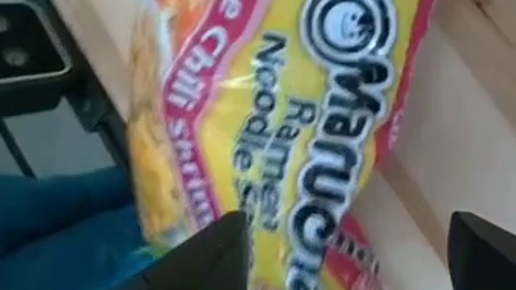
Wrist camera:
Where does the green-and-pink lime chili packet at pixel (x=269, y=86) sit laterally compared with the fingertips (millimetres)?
About 19 mm left, I think.
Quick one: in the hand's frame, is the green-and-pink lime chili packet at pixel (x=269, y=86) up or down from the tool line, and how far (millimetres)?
It's 27 mm up.
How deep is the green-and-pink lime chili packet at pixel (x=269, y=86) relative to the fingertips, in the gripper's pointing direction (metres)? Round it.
Around 0.03 m forward.
